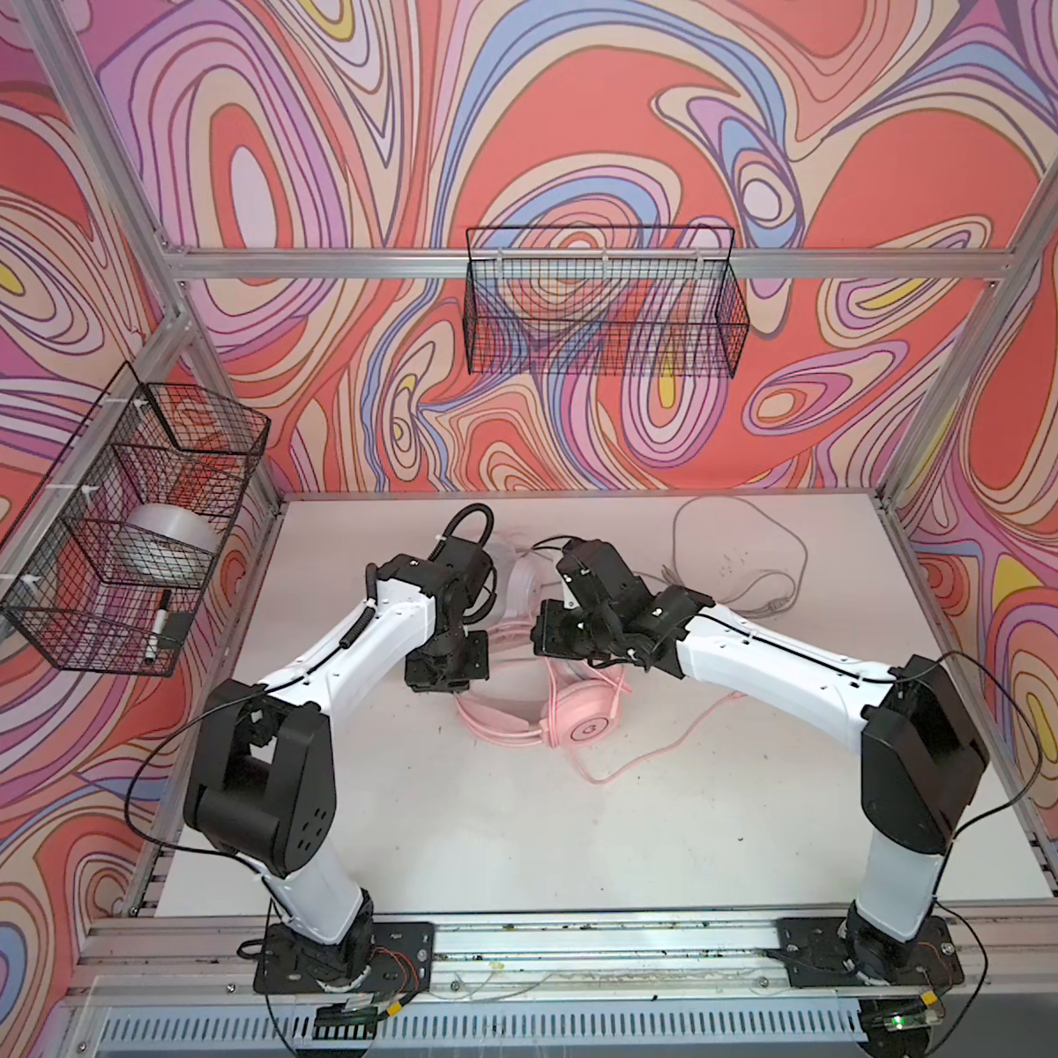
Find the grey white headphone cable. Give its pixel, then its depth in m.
(805, 564), 1.141 m
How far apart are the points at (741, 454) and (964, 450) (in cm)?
36.2
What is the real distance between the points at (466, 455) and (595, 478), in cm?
25.3
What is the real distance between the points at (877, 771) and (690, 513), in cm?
78.2
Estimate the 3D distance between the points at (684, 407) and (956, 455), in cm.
46.1
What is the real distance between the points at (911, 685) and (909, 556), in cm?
81.0
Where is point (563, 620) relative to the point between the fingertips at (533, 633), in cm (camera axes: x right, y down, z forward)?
3.8, -2.7, -9.6
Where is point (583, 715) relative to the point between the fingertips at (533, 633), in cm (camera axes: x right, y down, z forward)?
6.3, 9.2, -7.1
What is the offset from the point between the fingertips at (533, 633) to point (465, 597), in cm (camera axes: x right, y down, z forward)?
-6.7, -5.9, -17.8
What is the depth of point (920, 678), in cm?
49.0
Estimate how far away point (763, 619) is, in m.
1.065
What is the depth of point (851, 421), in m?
1.181
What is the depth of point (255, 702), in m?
0.484
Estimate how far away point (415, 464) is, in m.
1.228
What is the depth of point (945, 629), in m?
1.108
